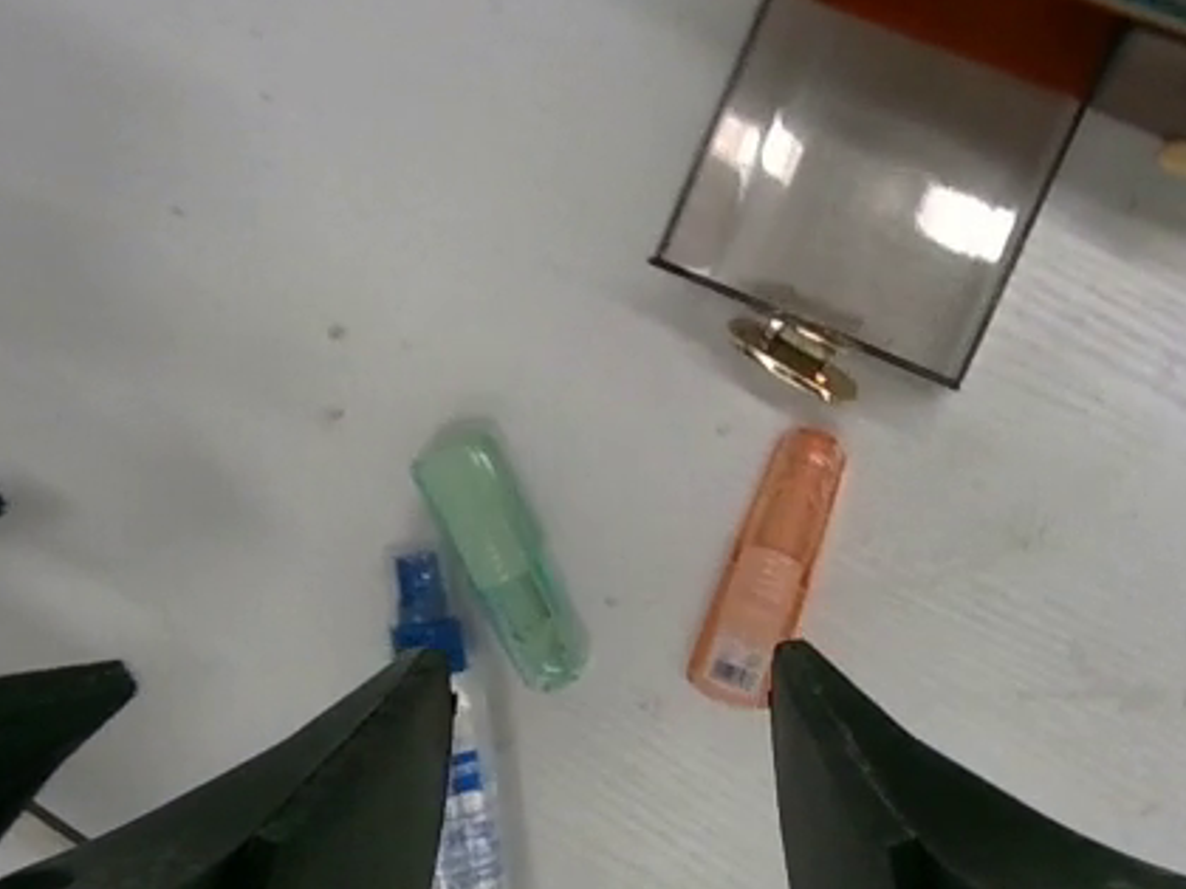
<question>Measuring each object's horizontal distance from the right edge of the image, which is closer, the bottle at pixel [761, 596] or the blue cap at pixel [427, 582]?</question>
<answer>The bottle</answer>
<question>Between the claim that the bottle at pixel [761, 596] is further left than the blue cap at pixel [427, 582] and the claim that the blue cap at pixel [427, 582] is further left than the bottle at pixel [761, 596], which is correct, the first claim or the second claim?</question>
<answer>The second claim</answer>
